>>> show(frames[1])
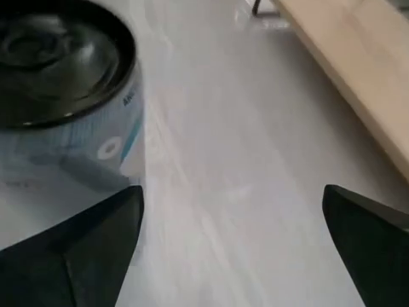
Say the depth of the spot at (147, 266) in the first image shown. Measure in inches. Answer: around 8 inches
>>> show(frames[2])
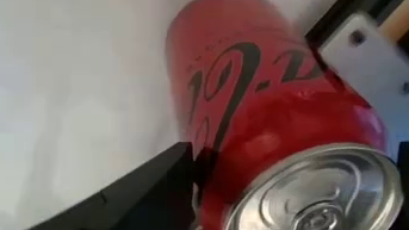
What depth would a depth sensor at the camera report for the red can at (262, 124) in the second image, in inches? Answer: around 4 inches
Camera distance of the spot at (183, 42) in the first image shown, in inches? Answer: around 13 inches
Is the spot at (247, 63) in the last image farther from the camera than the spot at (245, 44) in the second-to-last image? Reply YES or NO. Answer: NO
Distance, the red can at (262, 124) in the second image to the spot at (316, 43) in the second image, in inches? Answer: around 5 inches
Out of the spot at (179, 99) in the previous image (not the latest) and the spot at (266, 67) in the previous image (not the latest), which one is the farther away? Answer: the spot at (266, 67) in the previous image (not the latest)
